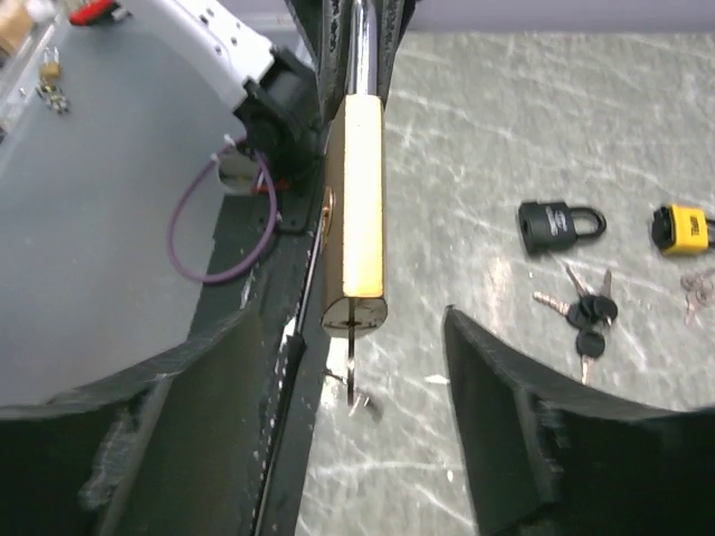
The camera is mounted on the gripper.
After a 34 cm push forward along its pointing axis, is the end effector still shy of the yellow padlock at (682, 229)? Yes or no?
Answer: no
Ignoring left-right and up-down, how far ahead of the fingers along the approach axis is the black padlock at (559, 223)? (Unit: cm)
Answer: 25.2 cm more.
